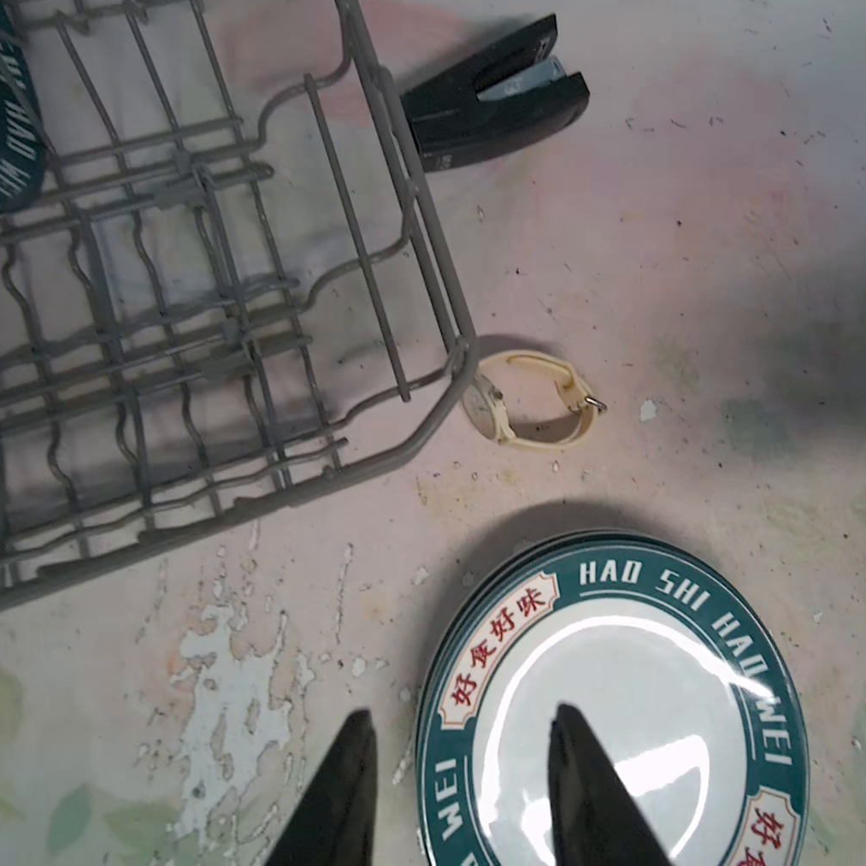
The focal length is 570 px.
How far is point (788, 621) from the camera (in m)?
0.304
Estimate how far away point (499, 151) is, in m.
0.303
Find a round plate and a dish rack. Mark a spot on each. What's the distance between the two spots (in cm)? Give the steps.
Round plate: at (609, 625), depth ≈ 27.2 cm
Dish rack: at (136, 362), depth ≈ 25.7 cm
Gap across the image ≈ 24.5 cm
Depth gap = 27.2 − 25.7 = 1.5 cm
Straight-line distance = √(gap across the image² + depth gap²) = √(24.5² + 1.5²) = 24.5 cm
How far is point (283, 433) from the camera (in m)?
0.273
